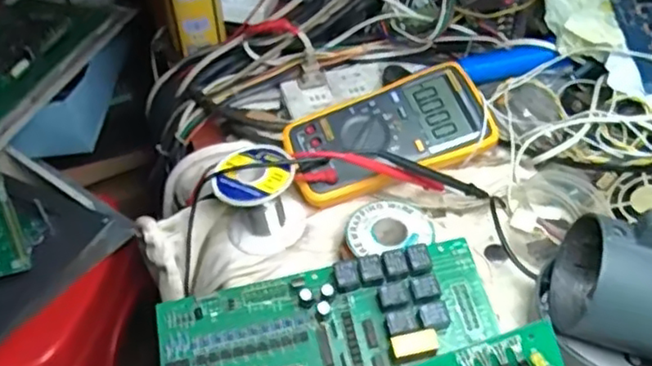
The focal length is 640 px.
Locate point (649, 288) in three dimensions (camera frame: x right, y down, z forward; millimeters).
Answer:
(195, 64, 395)

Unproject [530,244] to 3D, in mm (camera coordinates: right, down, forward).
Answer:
(162, 49, 518)

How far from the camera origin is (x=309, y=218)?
55.0 centimetres

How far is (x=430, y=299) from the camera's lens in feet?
1.45

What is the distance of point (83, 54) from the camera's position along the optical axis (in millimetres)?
875

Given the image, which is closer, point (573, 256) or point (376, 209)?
point (573, 256)

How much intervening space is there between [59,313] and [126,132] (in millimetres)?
350

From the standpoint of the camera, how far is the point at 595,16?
1.944 ft

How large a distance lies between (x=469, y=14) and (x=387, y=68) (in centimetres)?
10.8

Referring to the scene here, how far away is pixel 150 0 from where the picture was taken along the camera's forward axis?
35.90 inches

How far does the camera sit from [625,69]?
565 mm

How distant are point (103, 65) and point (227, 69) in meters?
0.29

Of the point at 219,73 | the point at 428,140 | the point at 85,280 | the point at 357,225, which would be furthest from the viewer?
the point at 85,280

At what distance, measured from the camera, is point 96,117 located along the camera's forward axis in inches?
34.49

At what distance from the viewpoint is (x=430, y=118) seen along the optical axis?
565 mm

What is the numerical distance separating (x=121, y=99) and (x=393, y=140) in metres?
0.59

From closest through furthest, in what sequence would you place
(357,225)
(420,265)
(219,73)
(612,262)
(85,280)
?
1. (612,262)
2. (420,265)
3. (357,225)
4. (219,73)
5. (85,280)

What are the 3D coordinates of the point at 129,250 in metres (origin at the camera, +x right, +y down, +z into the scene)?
(-0.245, 0.084, 0.806)

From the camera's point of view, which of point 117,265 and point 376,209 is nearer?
point 376,209

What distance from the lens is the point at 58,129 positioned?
0.84 m

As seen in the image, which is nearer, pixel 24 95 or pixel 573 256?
pixel 573 256

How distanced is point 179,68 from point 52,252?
0.25m

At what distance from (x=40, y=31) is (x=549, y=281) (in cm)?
74.3
